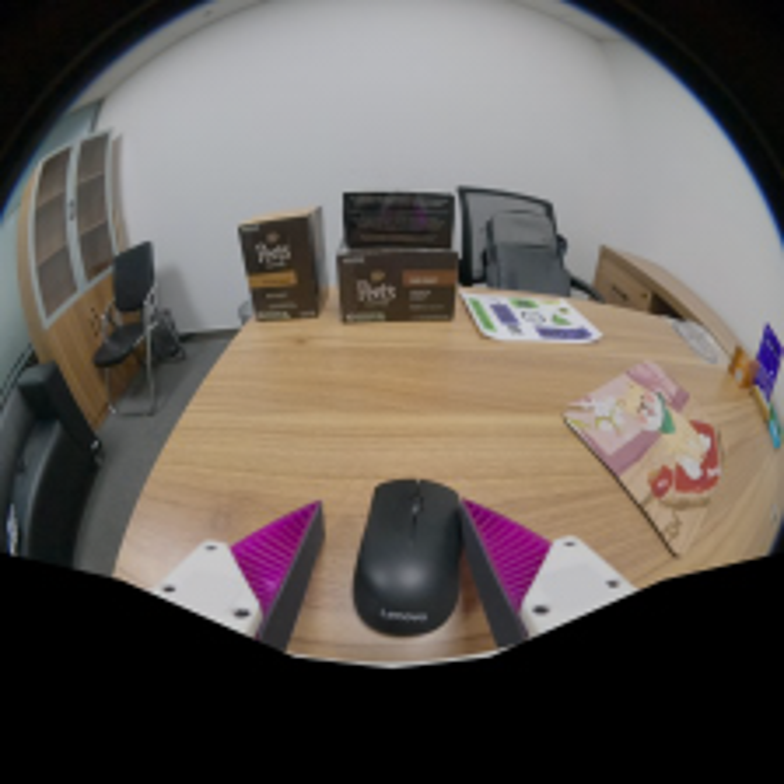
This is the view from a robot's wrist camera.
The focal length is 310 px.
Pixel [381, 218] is 13 cm above the table.
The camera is 19 cm above the table.
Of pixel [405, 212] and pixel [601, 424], pixel [601, 424] is lower.
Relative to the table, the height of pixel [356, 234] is 12 cm.
